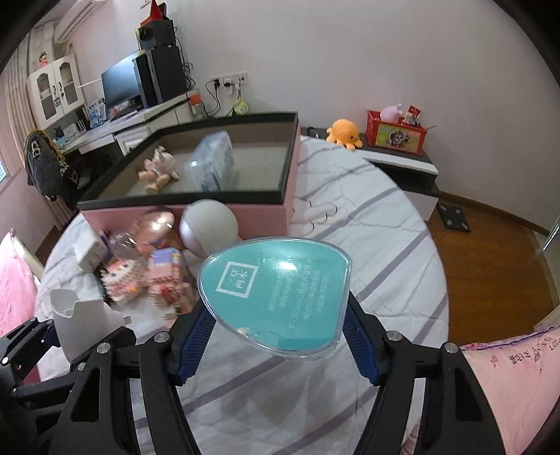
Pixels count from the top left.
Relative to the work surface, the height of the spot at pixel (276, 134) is 18 mm.
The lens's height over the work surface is 147 mm.
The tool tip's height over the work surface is 27 mm.
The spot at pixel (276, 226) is 22 mm above the work surface.
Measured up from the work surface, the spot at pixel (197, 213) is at 58 mm.
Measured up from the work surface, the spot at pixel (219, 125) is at 41 mm.
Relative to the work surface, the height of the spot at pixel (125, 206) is 45 mm.
